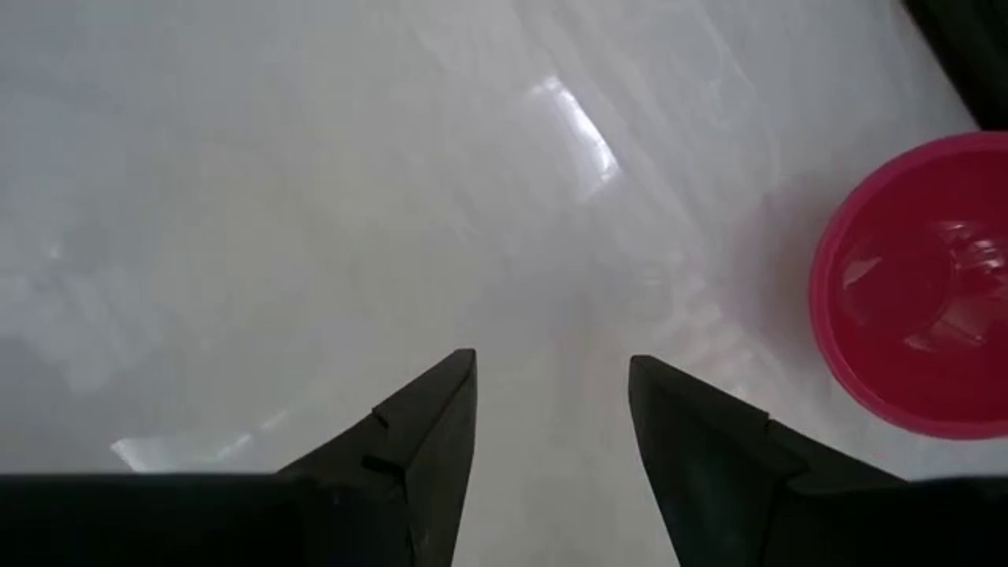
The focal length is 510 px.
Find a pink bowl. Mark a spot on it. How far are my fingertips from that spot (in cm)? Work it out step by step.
Where the fingertips would meet: pixel (553, 372), depth ≈ 10.9 cm
Pink bowl: pixel (907, 289), depth ≈ 22.1 cm
Ahead = object depth − fingertip depth = 22.1 − 10.9 = 11.2 cm
Right of the fingertips ≈ 16.6 cm
Down from the fingertips ≈ -1.7 cm
Total distance = √(ahead² + right² + down²) = √(11.2² + 16.6² + (-1.7)²) = 20.1 cm
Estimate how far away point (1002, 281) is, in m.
0.211
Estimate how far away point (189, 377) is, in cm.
27.3
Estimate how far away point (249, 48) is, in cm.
26.5
